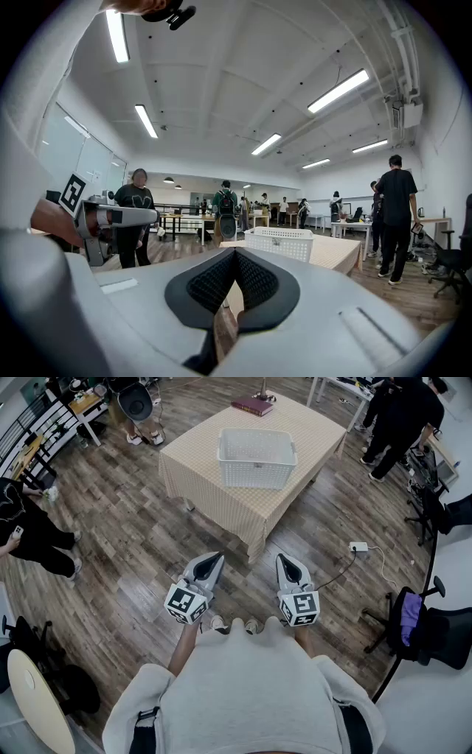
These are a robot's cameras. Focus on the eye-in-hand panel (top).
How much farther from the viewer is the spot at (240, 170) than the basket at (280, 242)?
3.99 m

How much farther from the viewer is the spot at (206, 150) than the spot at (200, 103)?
1.70 m

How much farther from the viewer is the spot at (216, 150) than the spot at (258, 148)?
1.15 m

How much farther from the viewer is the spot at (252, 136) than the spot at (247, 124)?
0.58 m

